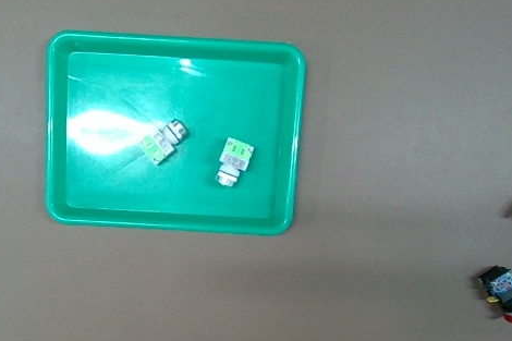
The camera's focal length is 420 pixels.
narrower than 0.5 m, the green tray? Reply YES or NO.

YES

